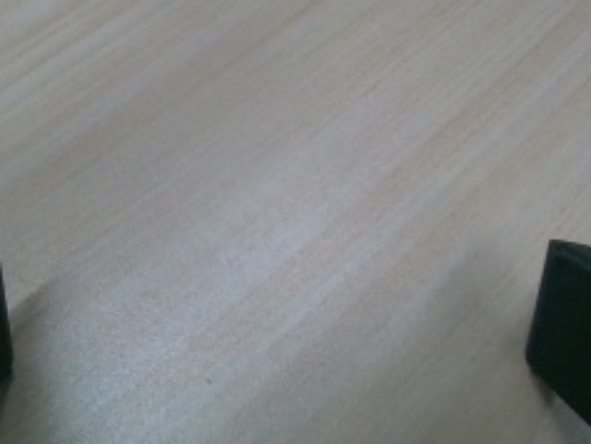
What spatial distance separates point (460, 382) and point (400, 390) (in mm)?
11

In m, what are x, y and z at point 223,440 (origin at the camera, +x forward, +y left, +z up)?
(0.092, 0.013, -0.038)

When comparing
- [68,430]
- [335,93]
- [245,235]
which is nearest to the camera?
[68,430]

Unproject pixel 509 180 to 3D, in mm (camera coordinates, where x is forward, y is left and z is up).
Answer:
(125, -46, 9)

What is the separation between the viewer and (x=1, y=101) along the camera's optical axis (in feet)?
0.39

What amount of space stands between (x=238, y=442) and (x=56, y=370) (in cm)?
3.5

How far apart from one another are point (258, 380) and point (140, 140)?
5.8cm

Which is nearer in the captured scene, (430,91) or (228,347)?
(228,347)

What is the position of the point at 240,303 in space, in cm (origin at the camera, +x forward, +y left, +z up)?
(10.4, 1.1, -1.6)

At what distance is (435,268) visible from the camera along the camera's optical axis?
113 mm

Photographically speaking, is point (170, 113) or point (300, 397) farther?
point (170, 113)

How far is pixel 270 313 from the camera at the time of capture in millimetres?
104

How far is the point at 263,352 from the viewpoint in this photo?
3.95 inches

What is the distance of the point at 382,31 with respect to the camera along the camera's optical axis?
142 millimetres

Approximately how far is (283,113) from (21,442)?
8.6 cm

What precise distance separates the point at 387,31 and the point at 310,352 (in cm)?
8.6

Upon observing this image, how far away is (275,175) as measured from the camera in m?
0.12

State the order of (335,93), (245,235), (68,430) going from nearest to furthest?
(68,430)
(245,235)
(335,93)

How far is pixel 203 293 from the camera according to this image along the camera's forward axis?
10.4 cm

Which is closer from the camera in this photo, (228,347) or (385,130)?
(228,347)

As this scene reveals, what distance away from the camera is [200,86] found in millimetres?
127

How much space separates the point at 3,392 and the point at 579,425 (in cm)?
10.2

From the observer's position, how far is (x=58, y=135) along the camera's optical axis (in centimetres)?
11.6
